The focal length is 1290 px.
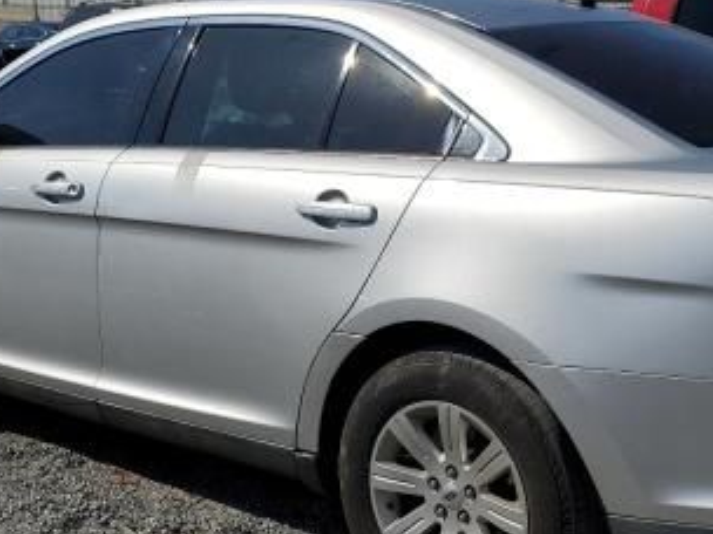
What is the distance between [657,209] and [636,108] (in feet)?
1.69

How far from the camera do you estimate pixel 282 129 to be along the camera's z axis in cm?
359

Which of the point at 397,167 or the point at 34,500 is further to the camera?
the point at 34,500

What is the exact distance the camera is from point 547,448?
282cm

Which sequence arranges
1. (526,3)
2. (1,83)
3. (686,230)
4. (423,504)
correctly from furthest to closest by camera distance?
(1,83)
(526,3)
(423,504)
(686,230)

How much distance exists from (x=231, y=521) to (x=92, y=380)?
60cm

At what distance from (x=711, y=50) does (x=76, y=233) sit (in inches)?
78.0

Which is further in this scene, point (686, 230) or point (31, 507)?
point (31, 507)

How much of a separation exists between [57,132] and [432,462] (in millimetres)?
1881

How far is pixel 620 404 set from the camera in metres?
2.69

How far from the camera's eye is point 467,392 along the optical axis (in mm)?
2957

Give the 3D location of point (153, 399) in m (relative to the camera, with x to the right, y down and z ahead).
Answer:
(-0.59, 0.39, 3.79)

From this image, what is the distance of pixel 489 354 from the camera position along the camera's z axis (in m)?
2.97

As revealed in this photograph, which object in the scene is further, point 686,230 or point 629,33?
point 629,33

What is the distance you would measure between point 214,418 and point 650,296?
1.44 meters

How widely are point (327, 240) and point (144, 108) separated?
3.35 ft

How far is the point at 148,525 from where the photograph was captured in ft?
12.9

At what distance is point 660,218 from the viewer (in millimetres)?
2666

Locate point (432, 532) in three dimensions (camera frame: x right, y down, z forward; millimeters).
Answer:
(189, 658, 3165)

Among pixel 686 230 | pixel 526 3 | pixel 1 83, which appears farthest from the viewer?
pixel 1 83

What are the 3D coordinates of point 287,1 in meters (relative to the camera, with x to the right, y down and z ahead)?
(-0.20, -0.77, 3.79)

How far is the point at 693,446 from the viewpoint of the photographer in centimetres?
263

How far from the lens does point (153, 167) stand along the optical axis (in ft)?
12.5
